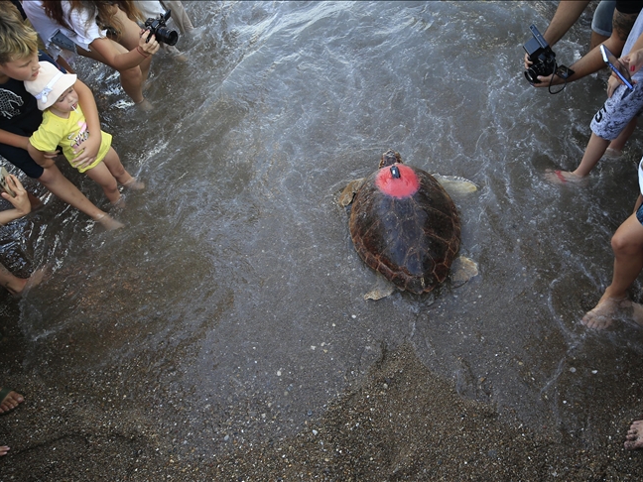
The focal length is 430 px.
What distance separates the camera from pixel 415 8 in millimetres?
5099

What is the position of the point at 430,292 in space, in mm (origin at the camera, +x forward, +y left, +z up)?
(2922, -759, -355)

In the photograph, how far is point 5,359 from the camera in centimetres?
298

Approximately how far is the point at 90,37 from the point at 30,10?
0.44 meters

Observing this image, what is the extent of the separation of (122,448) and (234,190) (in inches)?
80.0

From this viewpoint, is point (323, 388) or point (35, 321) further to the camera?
point (35, 321)

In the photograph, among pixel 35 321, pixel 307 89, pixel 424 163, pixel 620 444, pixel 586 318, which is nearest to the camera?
pixel 620 444

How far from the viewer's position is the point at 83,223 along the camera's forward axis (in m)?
3.65

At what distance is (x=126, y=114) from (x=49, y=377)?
2.71m

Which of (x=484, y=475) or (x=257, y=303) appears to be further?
(x=257, y=303)

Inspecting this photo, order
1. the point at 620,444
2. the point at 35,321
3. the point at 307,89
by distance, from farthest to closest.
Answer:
the point at 307,89
the point at 35,321
the point at 620,444

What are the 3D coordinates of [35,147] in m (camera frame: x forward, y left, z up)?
(3.11, 1.95, 0.64)

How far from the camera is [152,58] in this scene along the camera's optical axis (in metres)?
5.11

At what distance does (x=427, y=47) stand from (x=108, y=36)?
316 cm

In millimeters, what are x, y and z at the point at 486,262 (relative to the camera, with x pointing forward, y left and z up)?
(3005, -1196, -154)

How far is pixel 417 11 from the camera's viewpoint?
5.05 metres

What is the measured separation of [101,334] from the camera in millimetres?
3003

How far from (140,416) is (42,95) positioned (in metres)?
2.14

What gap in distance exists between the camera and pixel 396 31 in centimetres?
488

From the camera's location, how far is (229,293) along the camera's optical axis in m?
3.09

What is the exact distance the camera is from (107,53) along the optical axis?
12.2 feet

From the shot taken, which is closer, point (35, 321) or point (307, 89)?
point (35, 321)

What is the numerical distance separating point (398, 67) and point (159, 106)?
8.22 feet
